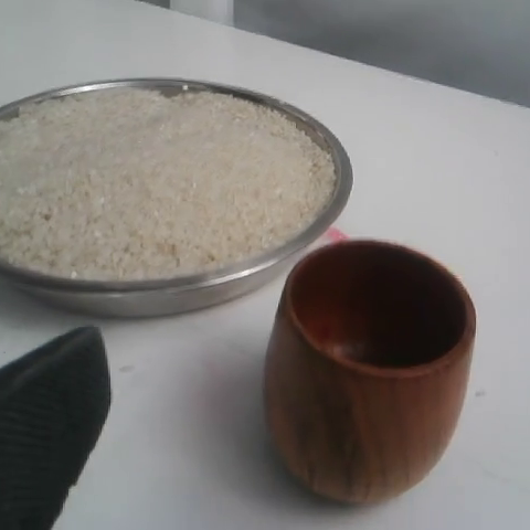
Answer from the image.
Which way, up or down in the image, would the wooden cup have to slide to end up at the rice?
up
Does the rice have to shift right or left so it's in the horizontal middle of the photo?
right
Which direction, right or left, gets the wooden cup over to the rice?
left
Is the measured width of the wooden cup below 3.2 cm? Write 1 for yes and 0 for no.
0
